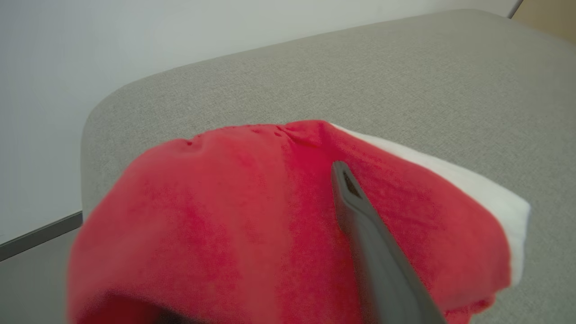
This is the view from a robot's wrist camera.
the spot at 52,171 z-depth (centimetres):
41.2
